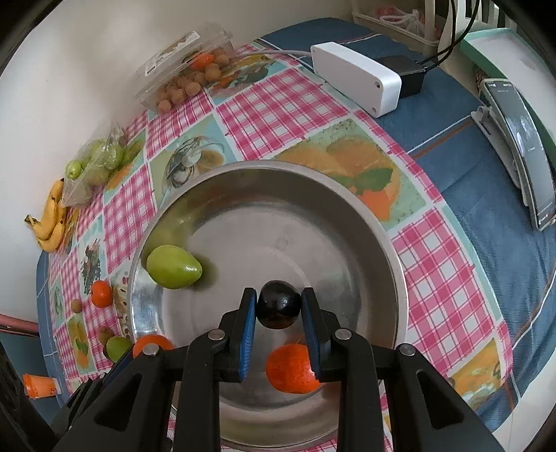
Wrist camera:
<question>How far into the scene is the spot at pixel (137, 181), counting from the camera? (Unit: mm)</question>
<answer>The scene depth at the spot at pixel (137, 181) is 266 millimeters.</answer>
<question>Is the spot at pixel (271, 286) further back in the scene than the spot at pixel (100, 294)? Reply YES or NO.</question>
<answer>NO.</answer>
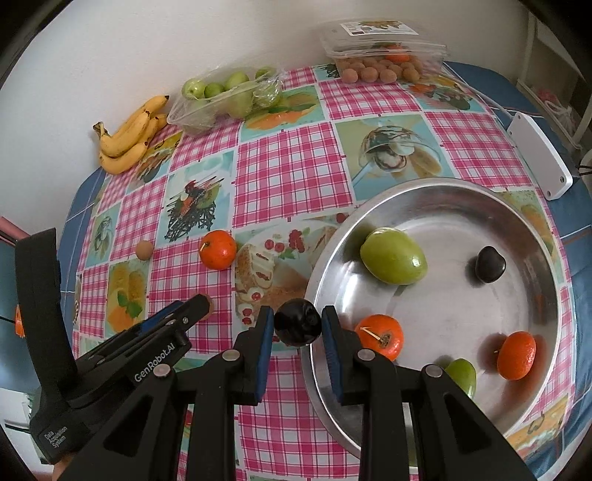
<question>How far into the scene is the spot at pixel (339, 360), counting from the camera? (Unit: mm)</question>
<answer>The scene depth at the spot at pixel (339, 360) is 76 millimeters.</answer>
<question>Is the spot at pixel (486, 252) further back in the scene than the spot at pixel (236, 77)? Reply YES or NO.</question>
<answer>NO.</answer>
